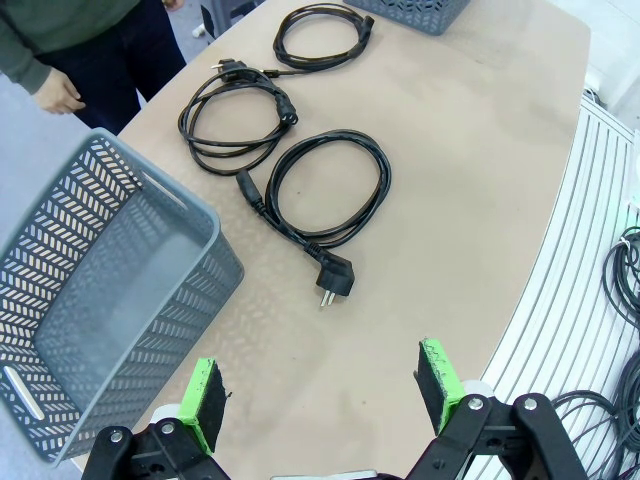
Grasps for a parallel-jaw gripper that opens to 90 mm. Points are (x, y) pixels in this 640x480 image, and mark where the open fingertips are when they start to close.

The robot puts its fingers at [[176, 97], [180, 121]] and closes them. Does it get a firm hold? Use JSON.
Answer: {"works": false, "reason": "finger_hits_object"}

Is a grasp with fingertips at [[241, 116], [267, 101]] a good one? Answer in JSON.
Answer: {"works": false, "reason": "misses"}

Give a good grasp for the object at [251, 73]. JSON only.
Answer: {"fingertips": [[259, 98], [286, 88]]}

